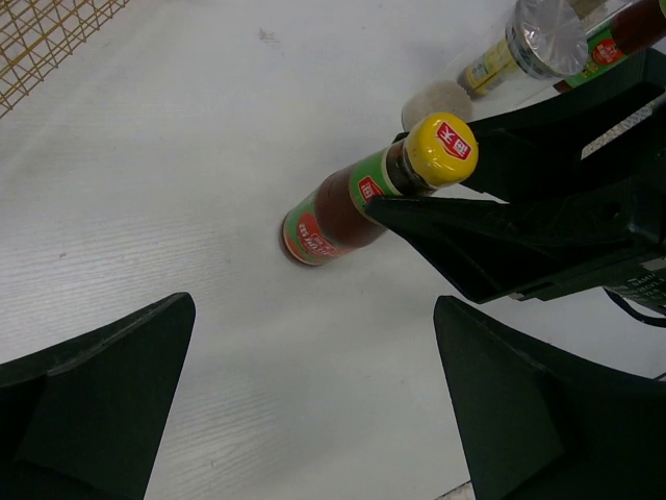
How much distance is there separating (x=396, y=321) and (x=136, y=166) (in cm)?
25.0

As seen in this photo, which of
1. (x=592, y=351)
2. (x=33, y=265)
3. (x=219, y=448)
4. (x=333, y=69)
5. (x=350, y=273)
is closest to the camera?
(x=33, y=265)

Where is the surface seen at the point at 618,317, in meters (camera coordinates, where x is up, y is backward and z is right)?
(-0.074, -0.491, 0.355)

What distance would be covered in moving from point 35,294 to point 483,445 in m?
0.284

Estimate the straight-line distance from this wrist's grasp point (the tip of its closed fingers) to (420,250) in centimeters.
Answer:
8.8

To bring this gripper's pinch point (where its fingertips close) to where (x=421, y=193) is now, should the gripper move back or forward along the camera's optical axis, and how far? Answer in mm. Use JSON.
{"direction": "forward", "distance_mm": 46}

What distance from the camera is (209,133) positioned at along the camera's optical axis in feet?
1.079

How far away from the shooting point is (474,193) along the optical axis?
42.9cm

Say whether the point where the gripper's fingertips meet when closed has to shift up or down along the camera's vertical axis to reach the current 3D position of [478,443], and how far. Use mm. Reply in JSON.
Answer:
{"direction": "down", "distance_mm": 33}

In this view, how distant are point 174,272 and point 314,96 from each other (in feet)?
0.663

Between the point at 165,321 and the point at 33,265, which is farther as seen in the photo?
the point at 33,265

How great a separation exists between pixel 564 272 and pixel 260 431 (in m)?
0.242

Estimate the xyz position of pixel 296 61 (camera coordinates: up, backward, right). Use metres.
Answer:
(0.179, -0.372, -0.030)

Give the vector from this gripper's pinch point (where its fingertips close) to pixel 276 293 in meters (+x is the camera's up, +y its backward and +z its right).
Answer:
(-0.012, -0.179, -0.037)

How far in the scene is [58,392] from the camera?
0.254ft

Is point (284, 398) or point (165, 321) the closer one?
point (165, 321)

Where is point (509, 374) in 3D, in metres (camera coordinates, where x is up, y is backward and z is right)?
(-0.026, -0.088, 0.040)

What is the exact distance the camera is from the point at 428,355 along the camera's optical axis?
0.375 meters

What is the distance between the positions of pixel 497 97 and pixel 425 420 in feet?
0.920

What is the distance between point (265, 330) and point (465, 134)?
21.0 centimetres

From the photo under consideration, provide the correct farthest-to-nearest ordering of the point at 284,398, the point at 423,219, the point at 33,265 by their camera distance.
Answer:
the point at 284,398, the point at 33,265, the point at 423,219

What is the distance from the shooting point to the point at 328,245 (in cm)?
27.2

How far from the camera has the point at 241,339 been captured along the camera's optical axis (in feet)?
1.023

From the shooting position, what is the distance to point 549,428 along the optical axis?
72 millimetres

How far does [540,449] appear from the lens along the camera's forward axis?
0.075 m

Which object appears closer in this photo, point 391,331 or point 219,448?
point 219,448

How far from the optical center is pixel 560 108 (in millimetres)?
179
